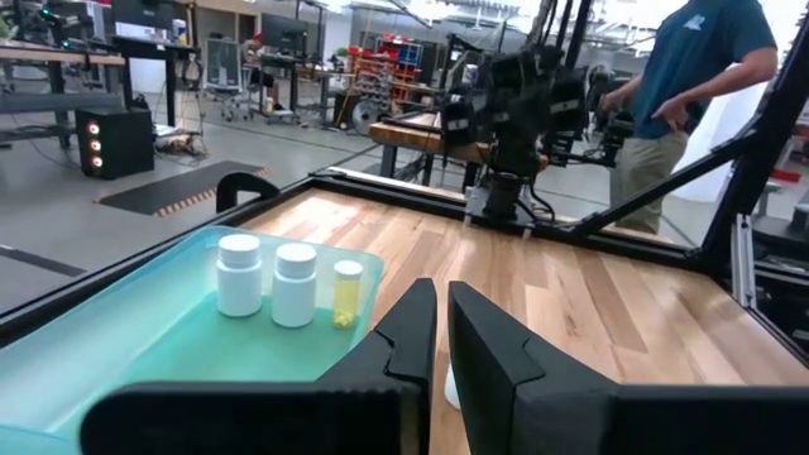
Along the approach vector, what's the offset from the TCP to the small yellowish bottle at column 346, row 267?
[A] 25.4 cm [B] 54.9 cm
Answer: A
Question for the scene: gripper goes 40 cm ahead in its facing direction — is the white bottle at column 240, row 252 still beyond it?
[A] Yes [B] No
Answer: B
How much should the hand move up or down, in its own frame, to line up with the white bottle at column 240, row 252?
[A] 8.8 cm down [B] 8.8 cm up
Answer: A
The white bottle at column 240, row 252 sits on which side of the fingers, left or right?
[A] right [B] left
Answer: B
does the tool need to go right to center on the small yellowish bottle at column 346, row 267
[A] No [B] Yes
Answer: A
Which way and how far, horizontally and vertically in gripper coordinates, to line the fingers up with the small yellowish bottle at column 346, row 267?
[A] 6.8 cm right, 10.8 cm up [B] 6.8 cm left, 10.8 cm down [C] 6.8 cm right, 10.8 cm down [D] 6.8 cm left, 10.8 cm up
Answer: B
